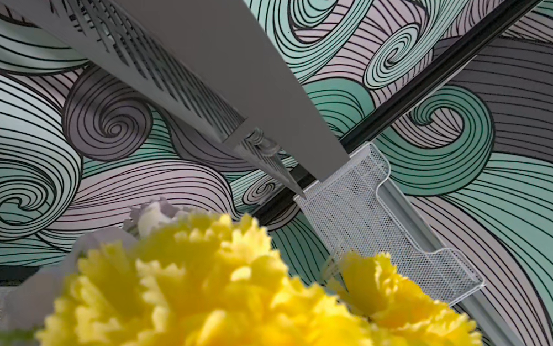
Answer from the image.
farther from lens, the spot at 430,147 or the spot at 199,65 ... the spot at 430,147
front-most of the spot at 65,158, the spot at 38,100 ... the spot at 38,100
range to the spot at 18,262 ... 43.5 cm
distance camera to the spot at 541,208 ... 67.8 cm
